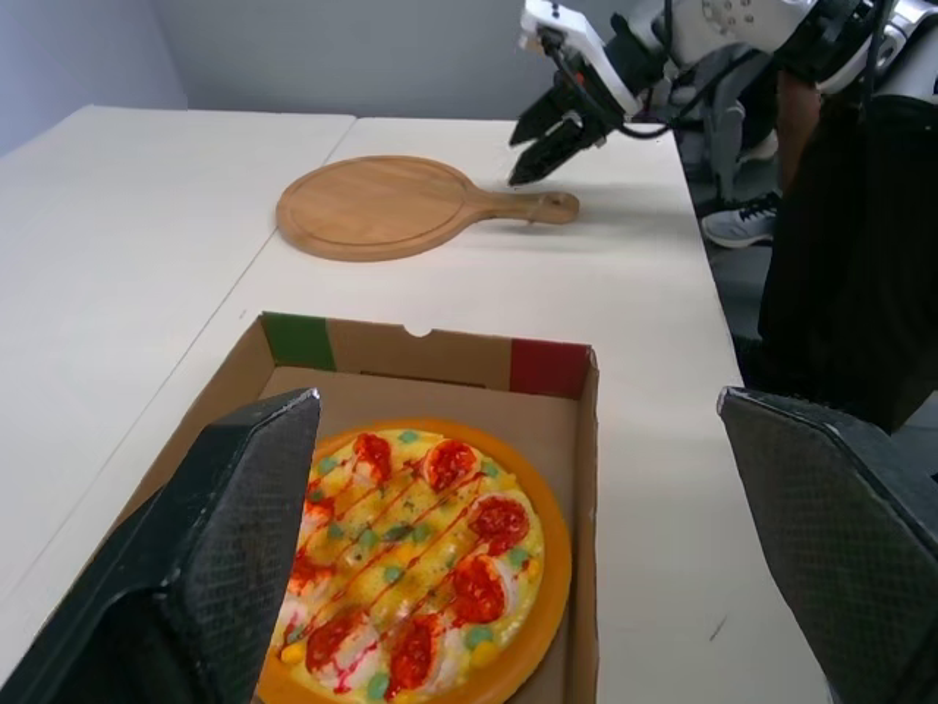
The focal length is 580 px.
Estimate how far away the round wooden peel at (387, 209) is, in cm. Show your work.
Real span ~ 28.0 cm
Edges: (277, 209), (578, 209)
Span in pixels = 578 - 277 = 301 px
Distance = focal length * real span / span in pixels = 580 * 28.0 / 301 = 54.0 cm
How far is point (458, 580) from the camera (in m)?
0.26
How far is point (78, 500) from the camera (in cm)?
32.4
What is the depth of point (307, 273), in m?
0.48
